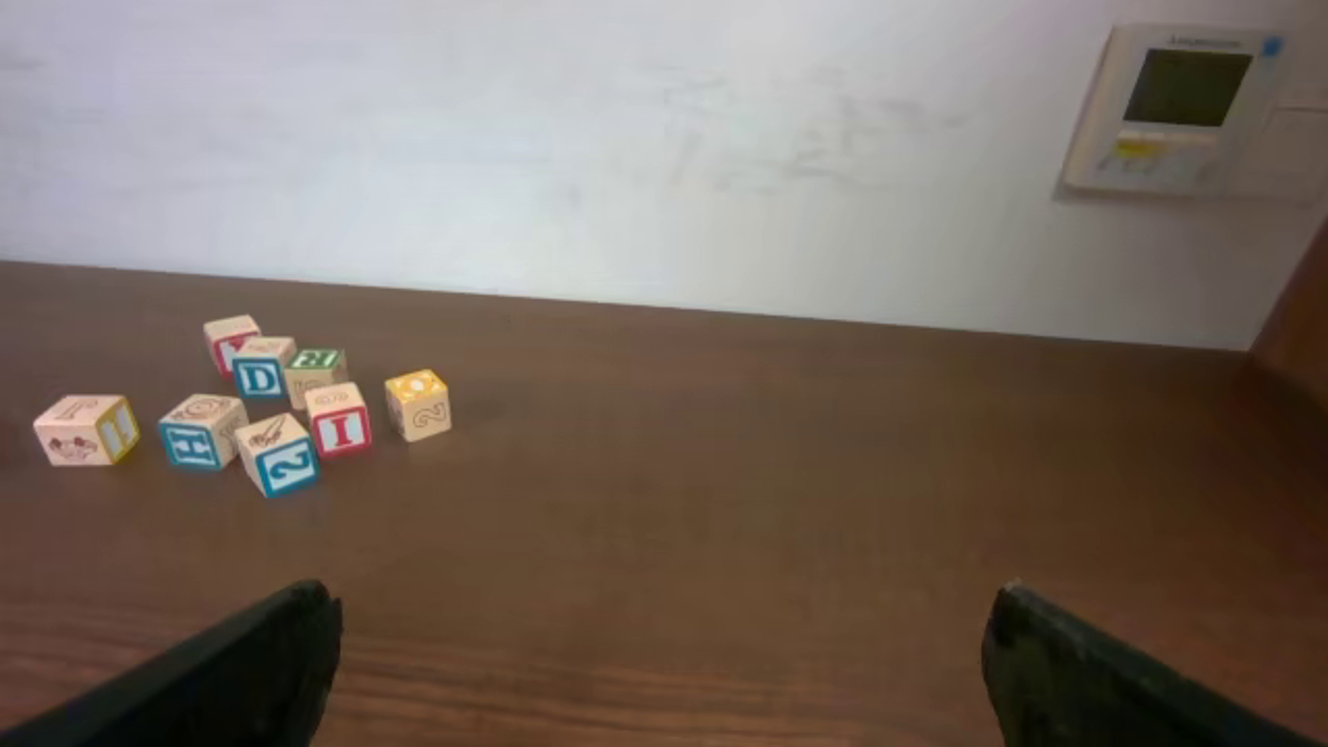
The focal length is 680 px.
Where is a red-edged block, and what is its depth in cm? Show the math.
Pixel: (339, 413)
Edge pixels: (331, 386), (348, 453)
Span in the image = sqrt((348 - 331)^2 + (453 - 386)^2) = 69 px
Actual span: about 4.1 cm
Depth = focal length * actual span / span in the image = 680 * 4.1 / 69 = 40.4 cm
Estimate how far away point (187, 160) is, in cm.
58.2
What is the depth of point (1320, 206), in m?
0.56
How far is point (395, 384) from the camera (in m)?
0.42
